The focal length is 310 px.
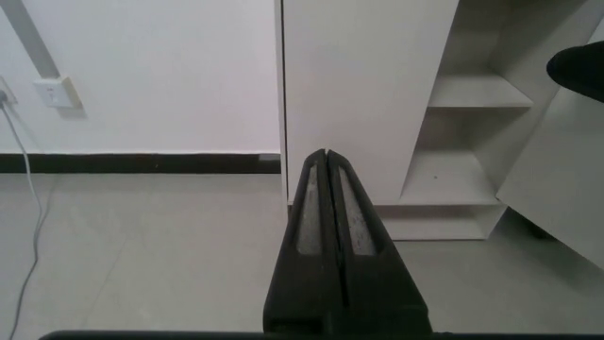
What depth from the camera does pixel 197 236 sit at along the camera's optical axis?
26.31 inches

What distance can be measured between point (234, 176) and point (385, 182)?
40.1 cm

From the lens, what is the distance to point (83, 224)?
0.682 m

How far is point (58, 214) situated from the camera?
698 millimetres

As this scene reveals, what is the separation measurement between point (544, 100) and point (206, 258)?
669 mm

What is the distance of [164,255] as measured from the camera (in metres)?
0.632

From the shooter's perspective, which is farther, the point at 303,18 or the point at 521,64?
the point at 521,64

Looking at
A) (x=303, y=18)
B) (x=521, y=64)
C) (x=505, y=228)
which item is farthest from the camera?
(x=505, y=228)

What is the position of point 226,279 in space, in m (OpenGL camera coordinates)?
(-0.145, -0.203, -0.599)

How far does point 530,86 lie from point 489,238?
1.148 ft

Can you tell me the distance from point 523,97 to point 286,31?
0.425 metres

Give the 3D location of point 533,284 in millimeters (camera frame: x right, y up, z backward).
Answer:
(476, -224, -618)

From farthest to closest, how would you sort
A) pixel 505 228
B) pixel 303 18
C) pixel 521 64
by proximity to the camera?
pixel 505 228 > pixel 521 64 > pixel 303 18

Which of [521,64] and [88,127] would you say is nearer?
[521,64]

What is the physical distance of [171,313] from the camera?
550 mm

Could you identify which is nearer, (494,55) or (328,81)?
(328,81)

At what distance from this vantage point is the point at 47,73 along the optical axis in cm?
63.3

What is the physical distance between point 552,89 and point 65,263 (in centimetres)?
92.8

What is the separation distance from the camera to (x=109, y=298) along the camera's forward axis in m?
0.565

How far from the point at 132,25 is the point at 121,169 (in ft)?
1.181

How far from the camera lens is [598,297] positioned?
0.603 metres

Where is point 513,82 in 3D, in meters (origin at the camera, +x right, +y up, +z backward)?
(0.388, 0.168, -0.552)

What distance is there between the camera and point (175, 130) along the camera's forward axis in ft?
2.407
